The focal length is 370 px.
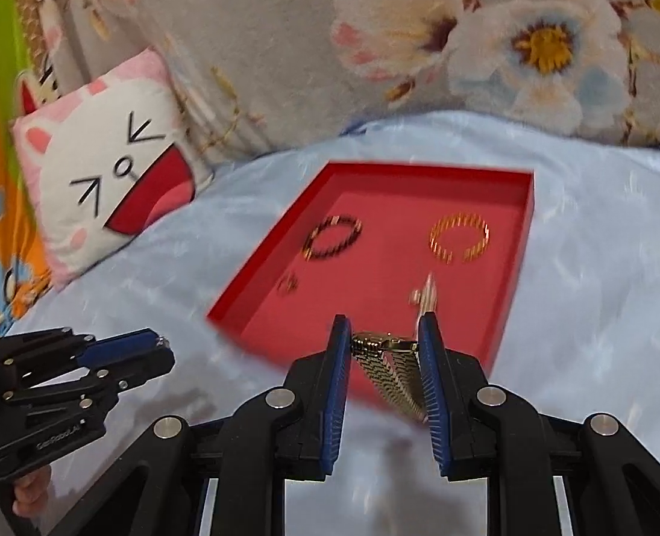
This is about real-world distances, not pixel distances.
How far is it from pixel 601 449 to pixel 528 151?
0.391 metres

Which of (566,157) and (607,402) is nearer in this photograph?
(607,402)

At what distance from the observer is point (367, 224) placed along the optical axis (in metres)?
0.412

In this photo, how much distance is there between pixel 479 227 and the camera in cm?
34.6

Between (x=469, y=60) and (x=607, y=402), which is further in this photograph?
(x=469, y=60)

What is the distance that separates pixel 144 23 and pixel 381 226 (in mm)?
590

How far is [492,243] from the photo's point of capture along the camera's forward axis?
0.329m

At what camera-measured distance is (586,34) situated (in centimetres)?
25.6

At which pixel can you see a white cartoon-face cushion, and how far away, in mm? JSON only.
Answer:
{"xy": [106, 167], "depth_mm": 536}

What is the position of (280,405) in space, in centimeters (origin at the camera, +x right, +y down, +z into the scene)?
(-1.2, 3.1, 8.1)

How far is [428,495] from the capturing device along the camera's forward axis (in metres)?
0.208

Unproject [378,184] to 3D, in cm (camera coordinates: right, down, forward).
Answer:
(5.6, -9.8, 42.7)

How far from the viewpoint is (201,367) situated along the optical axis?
351 millimetres

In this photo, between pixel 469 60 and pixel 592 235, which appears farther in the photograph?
pixel 469 60

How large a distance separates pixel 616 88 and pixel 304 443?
1.475 ft

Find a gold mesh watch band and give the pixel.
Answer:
[392,371]

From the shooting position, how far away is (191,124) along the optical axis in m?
0.685

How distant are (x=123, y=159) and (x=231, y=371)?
0.431 meters

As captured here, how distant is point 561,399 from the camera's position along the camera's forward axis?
220mm
